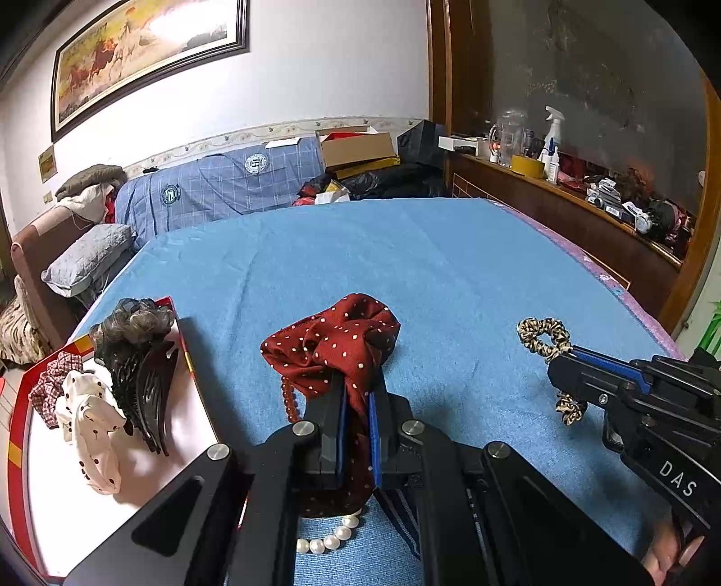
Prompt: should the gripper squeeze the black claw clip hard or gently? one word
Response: Gently

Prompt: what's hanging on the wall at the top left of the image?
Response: a framed picture of horses

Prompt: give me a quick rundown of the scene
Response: Indoor room with a blue cloth-covered surface in front and black gripper arms reaching over it. Hair accessories are in a white tray on the left, with more accessories by the grippers. Behind are a sofa with a plaid cover, a pile of boxes and bags, and a cluttered wooden ledge.

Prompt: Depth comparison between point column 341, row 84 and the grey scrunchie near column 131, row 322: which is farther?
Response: point column 341, row 84

